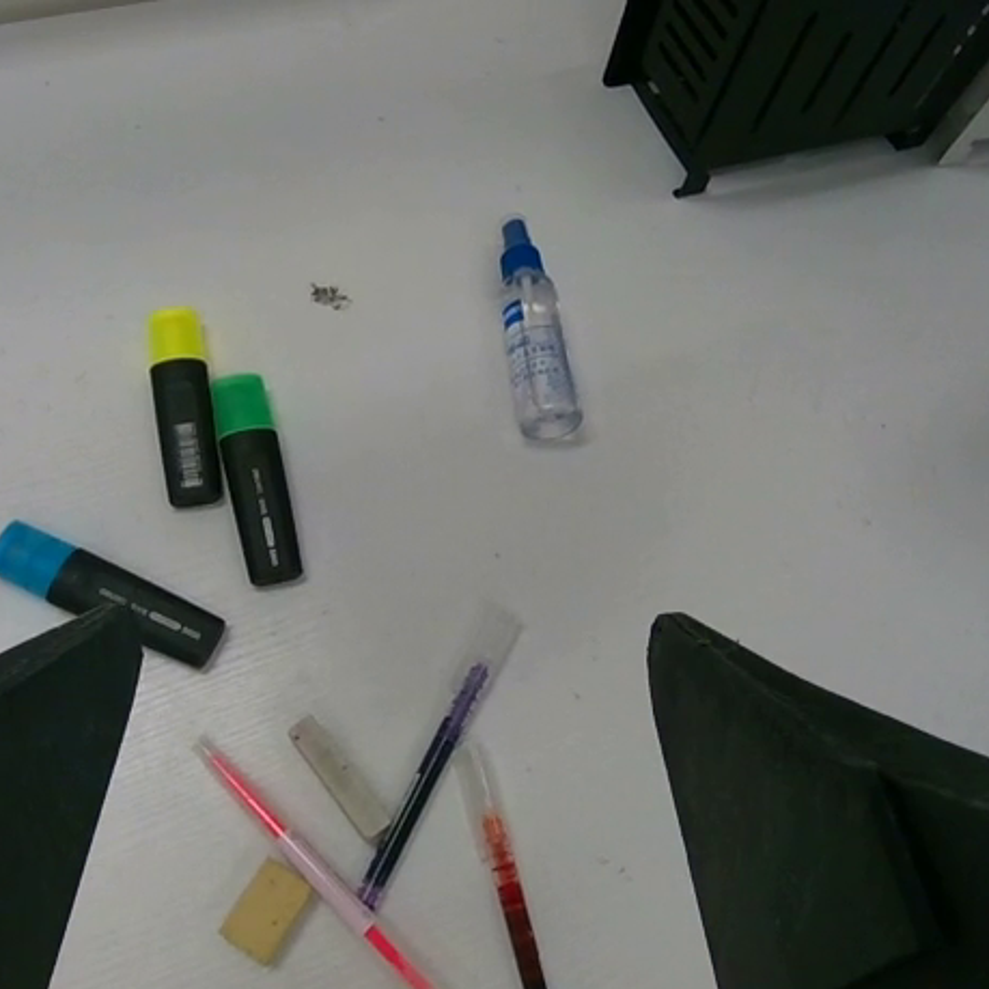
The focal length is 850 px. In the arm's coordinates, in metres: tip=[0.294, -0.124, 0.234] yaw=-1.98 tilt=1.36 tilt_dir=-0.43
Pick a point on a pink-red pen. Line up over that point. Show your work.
Pink-red pen: at (302, 856)
Where the gripper would land: (353, 808)
Gap right in the picture: about -0.018 m
Gap up in the picture: about -0.018 m
Picture right, in the arm's axes = (cos(yaw), sin(yaw)) = (cos(-1.98), sin(-1.98)) = (-0.398, -0.917)
Picture up, in the arm's axes = (-sin(yaw), cos(yaw)) = (0.917, -0.398)
Move = gap right * picture right + gap up * picture up = -0.018 * (-0.398, -0.917) + (-0.018) * (0.917, -0.398) = (-0.009, 0.024) m
Target = tip + move = (0.294, -0.124) + (-0.009, 0.024) = (0.285, -0.100) m
Distance to move = sqrt((-0.009)^2 + 0.024^2) = 0.026 m
Lined up to begin with (within 0.02 m)? 0.026 >= 0.02, so no
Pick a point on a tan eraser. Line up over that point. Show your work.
Tan eraser: at (259, 925)
Where the gripper would land: (353, 808)
Gap right in the picture: about -0.033 m
Gap up in the picture: about -0.043 m
Picture right, in the arm's axes = (cos(yaw), sin(yaw)) = (cos(-1.98), sin(-1.98)) = (-0.398, -0.917)
Picture up, in the arm's axes = (-sin(yaw), cos(yaw)) = (0.917, -0.398)
Move = gap right * picture right + gap up * picture up = -0.033 * (-0.398, -0.917) + (-0.043) * (0.917, -0.398) = (-0.026, 0.047) m
Target = tip + move = (0.294, -0.124) + (-0.026, 0.047) = (0.268, -0.077) m
Distance to move = sqrt((-0.026)^2 + 0.047^2) = 0.054 m
Lined up to begin with (within 0.02 m)? 0.054 >= 0.02, so no
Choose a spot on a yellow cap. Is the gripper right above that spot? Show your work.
Yellow cap: at (177, 332)
Where the gripper would land: (353, 808)
Gap right in the picture: about -0.096 m
Gap up in the picture: about 0.222 m
Picture right, in the arm's axes = (cos(yaw), sin(yaw)) = (cos(-1.98), sin(-1.98)) = (-0.398, -0.917)
Picture up, in the arm's axes = (-sin(yaw), cos(yaw)) = (0.917, -0.398)
Move = gap right * picture right + gap up * picture up = -0.096 * (-0.398, -0.917) + 0.222 * (0.917, -0.398) = (0.242, 0.000) m
Target = tip + move = (0.294, -0.124) + (0.242, 0.000) = (0.536, -0.124) m
Distance to move = sqrt(0.242^2 + 0.000^2) = 0.242 m
Lined up (within 0.02 m)? 0.242 >= 0.02, so no
